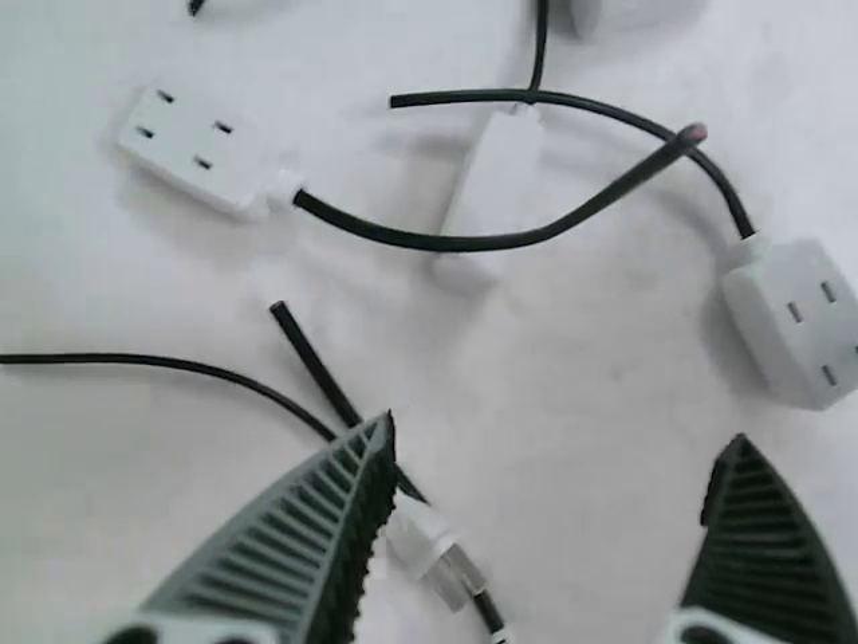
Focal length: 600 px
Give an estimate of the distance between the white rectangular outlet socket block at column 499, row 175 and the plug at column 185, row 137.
9.5 centimeters

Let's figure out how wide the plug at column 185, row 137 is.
2.8 centimeters

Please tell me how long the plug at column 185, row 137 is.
5.6 centimeters

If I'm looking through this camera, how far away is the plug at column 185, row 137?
18.4 centimeters

